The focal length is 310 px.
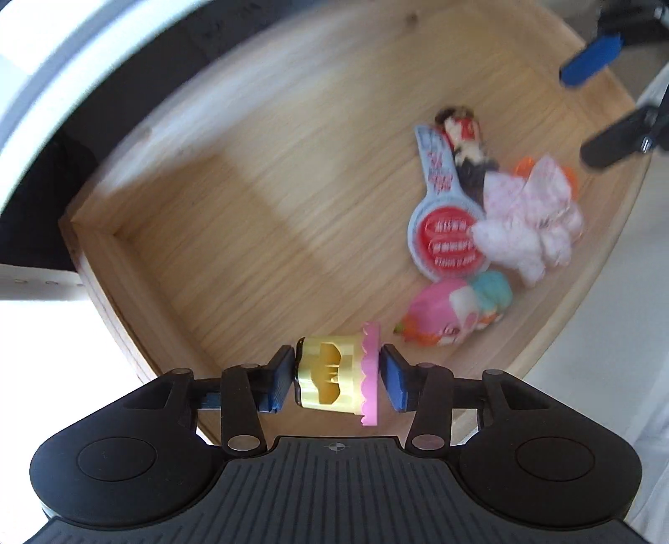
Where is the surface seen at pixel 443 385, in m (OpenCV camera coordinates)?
(0.033, 0.034, 0.090)

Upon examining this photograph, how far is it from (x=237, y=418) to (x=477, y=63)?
301 millimetres

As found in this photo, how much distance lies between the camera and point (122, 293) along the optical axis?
0.503 ft

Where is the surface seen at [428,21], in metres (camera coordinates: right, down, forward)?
(0.081, -0.224, 0.198)

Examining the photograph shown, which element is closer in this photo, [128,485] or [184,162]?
[128,485]

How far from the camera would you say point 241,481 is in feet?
0.151

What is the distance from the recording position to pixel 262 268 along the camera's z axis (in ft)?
0.656

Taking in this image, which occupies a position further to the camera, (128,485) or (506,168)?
(506,168)

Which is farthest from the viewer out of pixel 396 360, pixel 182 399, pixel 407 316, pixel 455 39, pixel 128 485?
pixel 455 39

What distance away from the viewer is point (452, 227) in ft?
0.586

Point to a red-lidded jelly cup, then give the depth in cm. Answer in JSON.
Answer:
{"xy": [450, 243], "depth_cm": 17.9}

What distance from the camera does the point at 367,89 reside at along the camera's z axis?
0.206 m

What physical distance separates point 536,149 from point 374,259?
6.52 inches

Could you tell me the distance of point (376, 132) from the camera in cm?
20.6

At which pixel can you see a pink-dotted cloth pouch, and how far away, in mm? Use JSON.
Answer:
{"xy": [531, 218], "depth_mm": 159}

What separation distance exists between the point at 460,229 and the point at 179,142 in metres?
0.183

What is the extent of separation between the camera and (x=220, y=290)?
199 mm

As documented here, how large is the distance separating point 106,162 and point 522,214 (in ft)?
0.829

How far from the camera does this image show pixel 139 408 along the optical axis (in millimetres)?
68
